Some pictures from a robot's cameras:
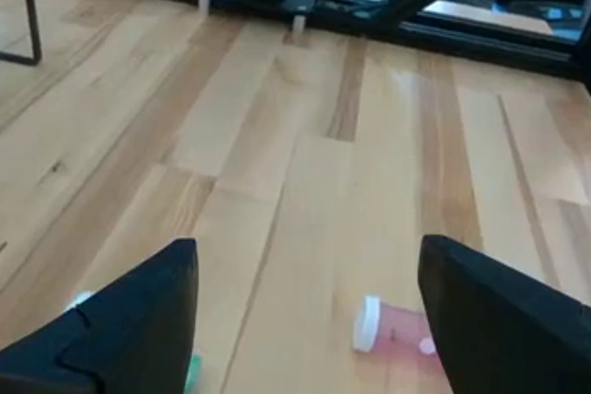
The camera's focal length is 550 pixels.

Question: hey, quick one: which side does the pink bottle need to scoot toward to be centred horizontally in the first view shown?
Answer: left

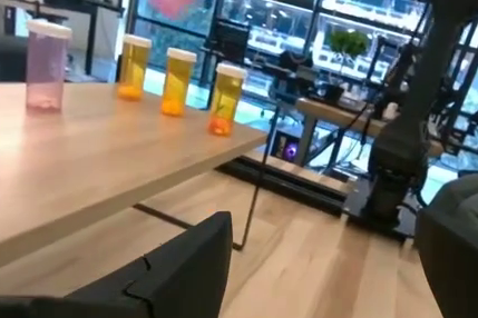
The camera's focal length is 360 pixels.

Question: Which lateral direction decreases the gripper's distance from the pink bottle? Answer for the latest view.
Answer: left

